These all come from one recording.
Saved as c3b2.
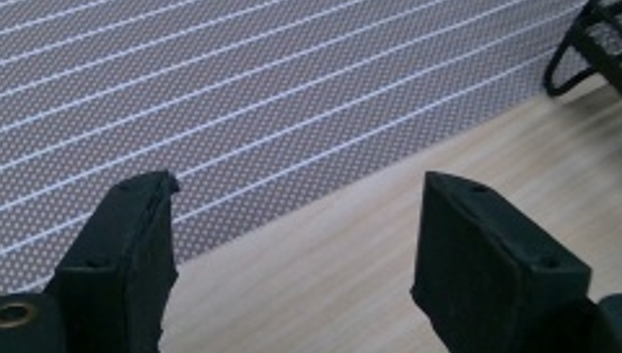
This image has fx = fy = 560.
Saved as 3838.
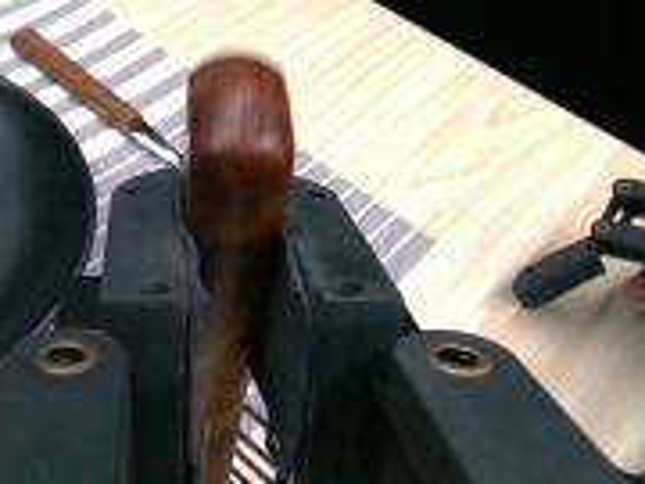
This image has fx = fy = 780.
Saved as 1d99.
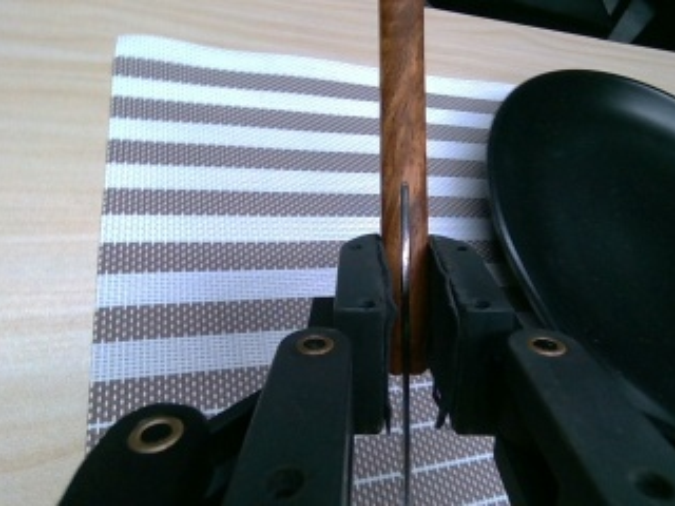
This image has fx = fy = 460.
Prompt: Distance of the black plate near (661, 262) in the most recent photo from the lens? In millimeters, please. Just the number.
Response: 204

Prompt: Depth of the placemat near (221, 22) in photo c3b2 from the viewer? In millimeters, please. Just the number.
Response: 198

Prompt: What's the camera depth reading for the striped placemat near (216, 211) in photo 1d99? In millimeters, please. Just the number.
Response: 169

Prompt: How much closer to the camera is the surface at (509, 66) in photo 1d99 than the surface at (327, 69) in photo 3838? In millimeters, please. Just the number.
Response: 210

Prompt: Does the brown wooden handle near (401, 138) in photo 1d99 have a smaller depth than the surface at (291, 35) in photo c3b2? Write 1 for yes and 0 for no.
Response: 1

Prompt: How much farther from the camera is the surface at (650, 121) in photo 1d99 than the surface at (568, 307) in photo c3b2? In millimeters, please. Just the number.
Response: 165

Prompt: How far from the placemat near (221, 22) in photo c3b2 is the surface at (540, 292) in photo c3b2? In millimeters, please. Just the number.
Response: 154

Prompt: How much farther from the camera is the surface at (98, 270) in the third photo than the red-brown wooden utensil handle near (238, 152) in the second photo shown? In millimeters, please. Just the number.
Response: 66

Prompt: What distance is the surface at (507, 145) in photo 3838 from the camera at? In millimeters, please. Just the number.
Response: 477

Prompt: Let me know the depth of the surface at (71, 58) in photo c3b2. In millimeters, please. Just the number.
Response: 180

